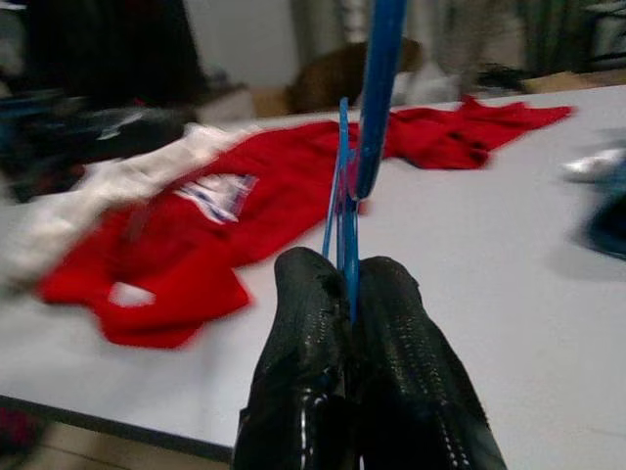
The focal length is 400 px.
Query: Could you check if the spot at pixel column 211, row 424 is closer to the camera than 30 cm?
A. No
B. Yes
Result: B. Yes
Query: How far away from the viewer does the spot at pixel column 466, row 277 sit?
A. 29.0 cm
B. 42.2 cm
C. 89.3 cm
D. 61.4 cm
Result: A. 29.0 cm
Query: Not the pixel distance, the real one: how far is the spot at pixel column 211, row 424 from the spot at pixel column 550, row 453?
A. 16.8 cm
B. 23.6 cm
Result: A. 16.8 cm
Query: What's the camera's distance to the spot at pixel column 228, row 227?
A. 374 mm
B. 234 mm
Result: A. 374 mm
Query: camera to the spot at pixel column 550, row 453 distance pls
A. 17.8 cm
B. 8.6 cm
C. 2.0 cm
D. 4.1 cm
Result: A. 17.8 cm
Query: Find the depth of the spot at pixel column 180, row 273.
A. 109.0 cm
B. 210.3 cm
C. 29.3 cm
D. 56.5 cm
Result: C. 29.3 cm
